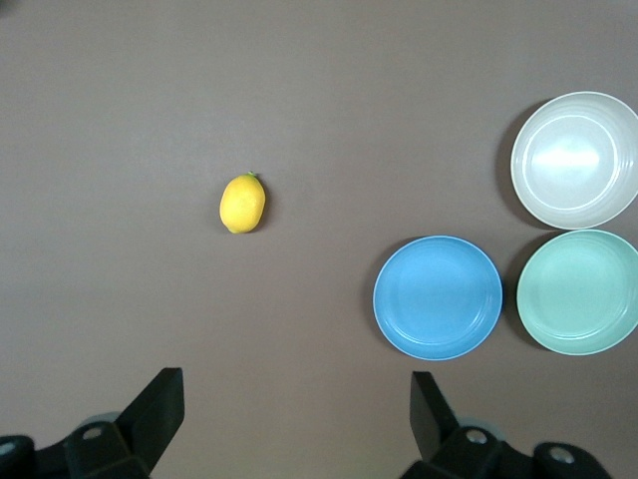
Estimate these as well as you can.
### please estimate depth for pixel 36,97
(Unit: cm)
59.5 cm

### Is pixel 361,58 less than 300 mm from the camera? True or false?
false

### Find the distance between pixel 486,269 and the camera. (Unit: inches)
23.3 in

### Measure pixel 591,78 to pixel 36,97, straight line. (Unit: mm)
842 mm

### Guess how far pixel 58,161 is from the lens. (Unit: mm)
608 mm

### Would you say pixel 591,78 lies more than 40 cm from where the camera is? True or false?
true

